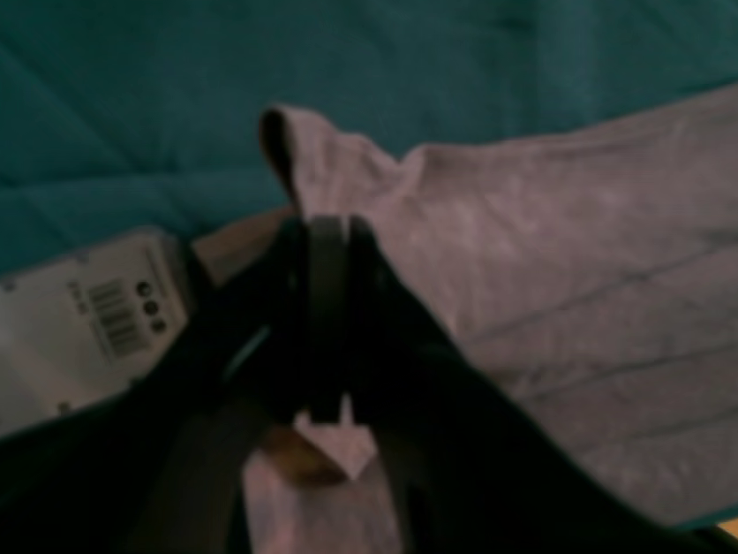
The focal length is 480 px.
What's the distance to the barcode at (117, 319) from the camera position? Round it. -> The camera is 14cm from the barcode at (117, 319).
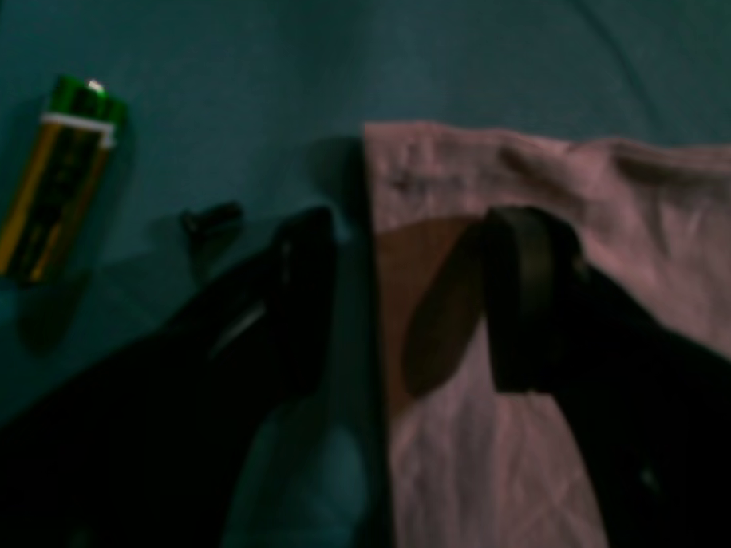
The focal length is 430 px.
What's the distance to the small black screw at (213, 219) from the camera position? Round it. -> The camera is 12cm from the small black screw at (213, 219).
